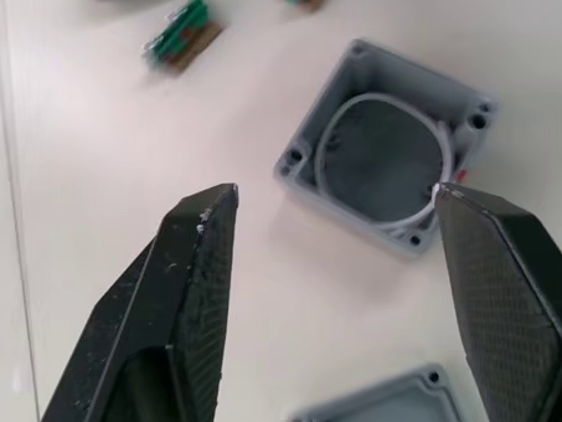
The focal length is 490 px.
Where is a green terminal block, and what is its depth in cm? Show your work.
Position in the image: (192, 30)
Endpoints: (154, 64), (209, 13)
Apparent size = √((209 − 154)² + (64 − 13)²) = 75 px
Real size ≈ 4.3 cm
Depth = focal length × real size / apparent size = 490 × 4.3 / 75 = 28.1 cm
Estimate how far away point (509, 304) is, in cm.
6.8
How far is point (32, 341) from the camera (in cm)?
23.9
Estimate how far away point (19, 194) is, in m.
0.268
